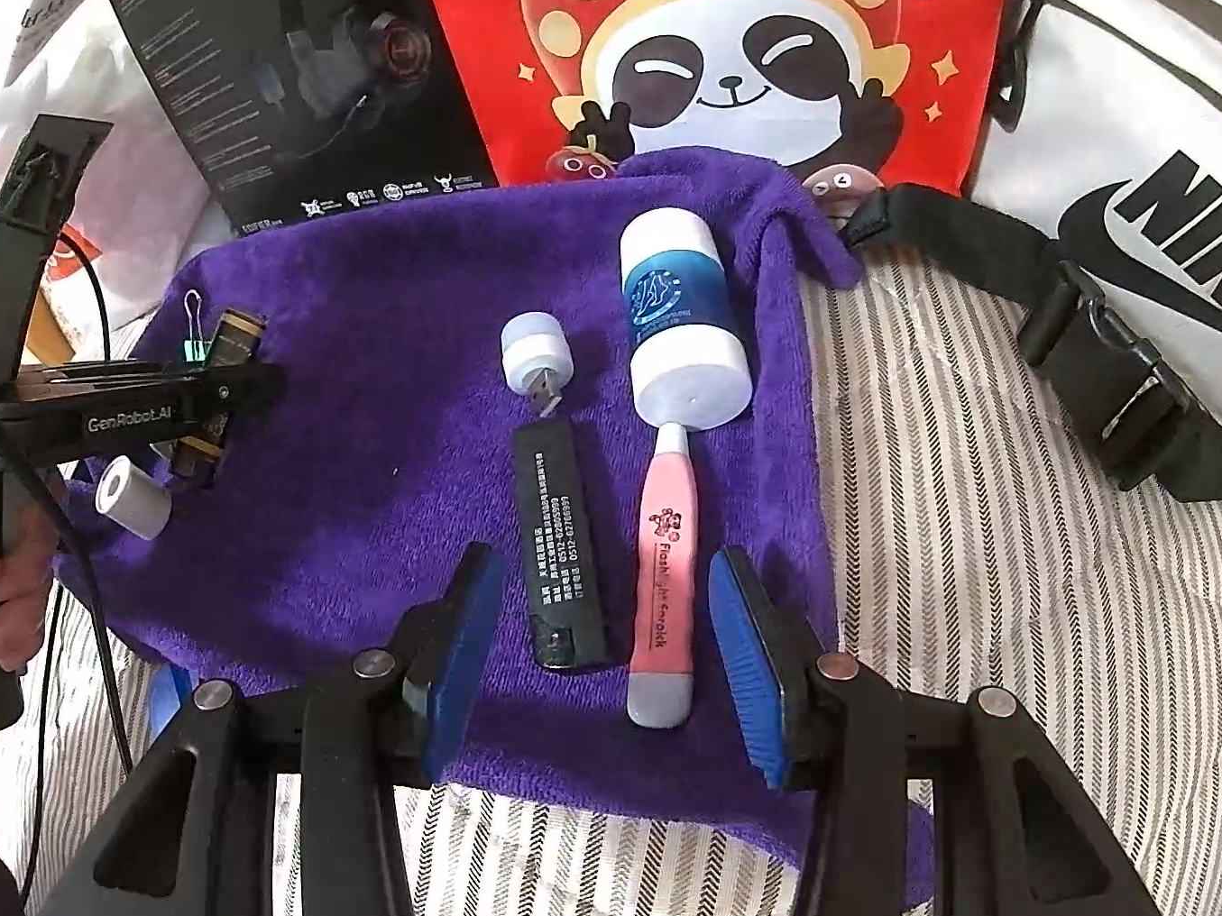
Judging from the image, how far is the striped bed cover at (1001, 572) from the purple towel at (379, 526) (inches)? Leave out the unit.
Answer:
8.1
Please identify which of the white roll at (131, 495) and the pink pen-shaped flashlight at (667, 554) is nearest the camera.
Answer:
pink pen-shaped flashlight
In the real world, how wide is the black stick at (561, 554) (inches)? Leave out the unit.
Answer:
0.8
Quick check: width of the small white USB plug light at (537, 360) (inches)? Leave out the unit.
Answer:
0.9
